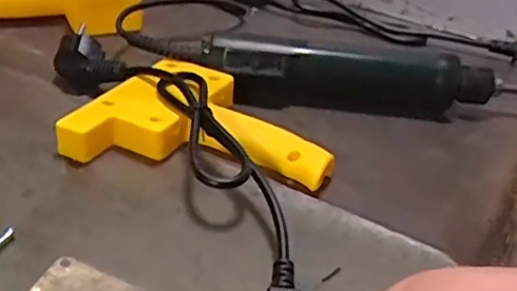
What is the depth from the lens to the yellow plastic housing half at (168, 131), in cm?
40.0
